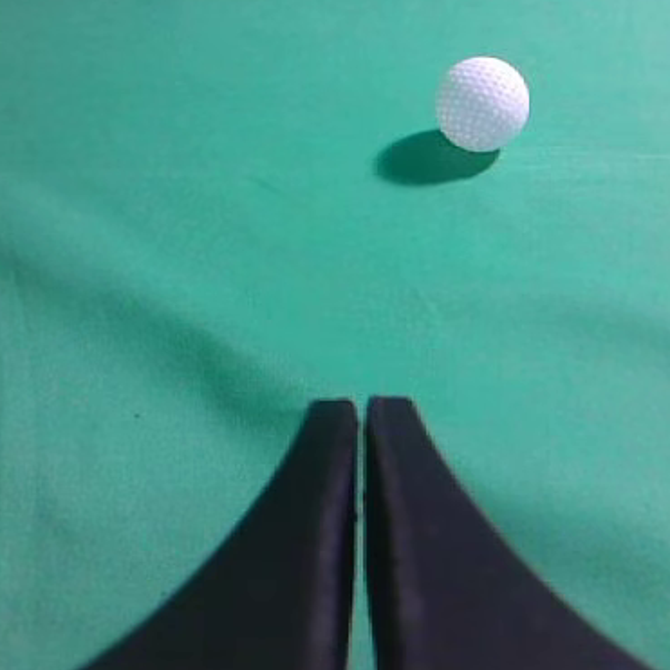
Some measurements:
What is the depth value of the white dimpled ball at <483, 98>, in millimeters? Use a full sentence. The distance between the lens and the white dimpled ball at <483, 98> is 329 millimeters.
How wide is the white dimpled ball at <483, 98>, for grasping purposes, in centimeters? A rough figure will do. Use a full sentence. The true width of the white dimpled ball at <483, 98> is 3 centimeters.
